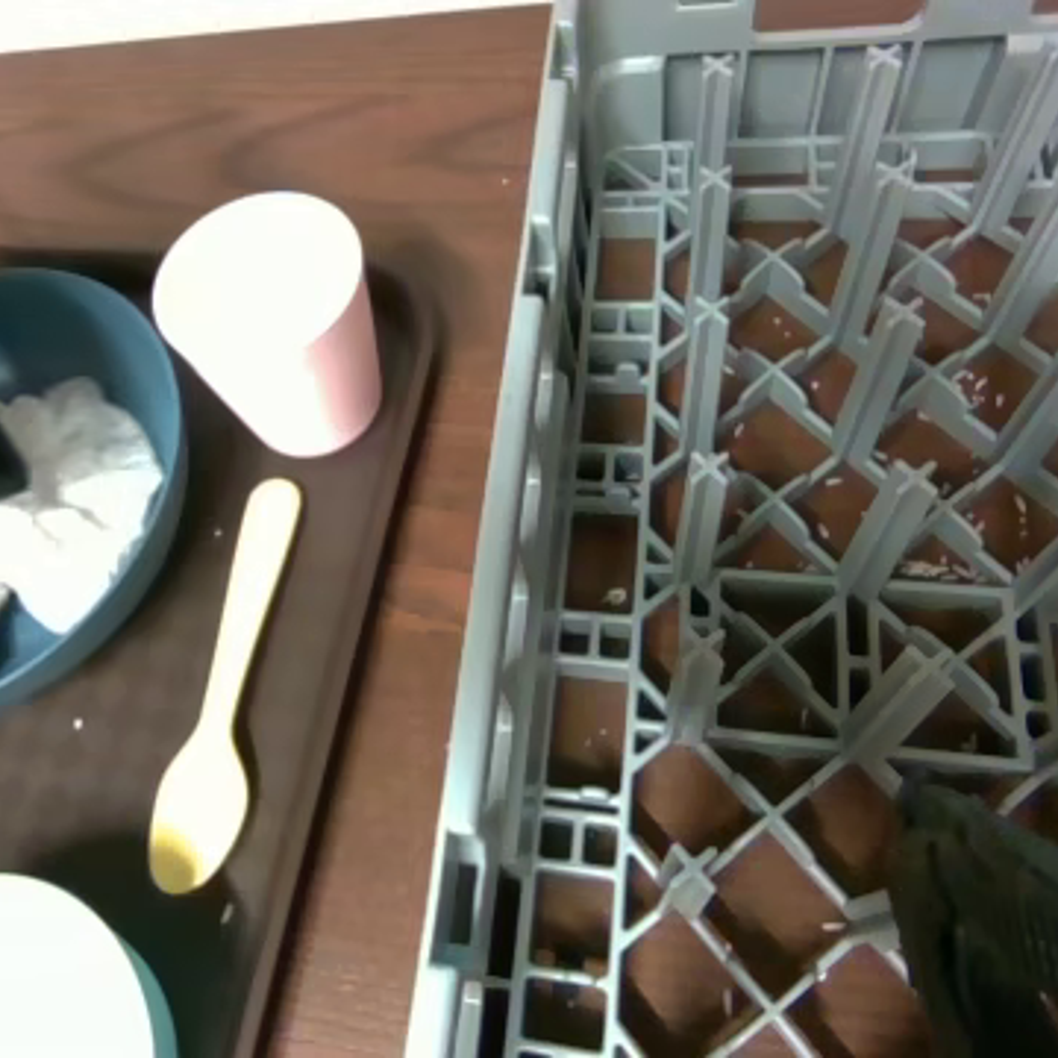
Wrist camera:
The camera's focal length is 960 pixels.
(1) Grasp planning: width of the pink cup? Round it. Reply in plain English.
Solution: The real width of the pink cup is roughly 7 cm.
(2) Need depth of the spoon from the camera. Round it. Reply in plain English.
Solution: From the viewpoint of this photo, the spoon is 33 cm away.
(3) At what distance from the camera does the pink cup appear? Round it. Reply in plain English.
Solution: From the lens, the pink cup is about 35 cm away.
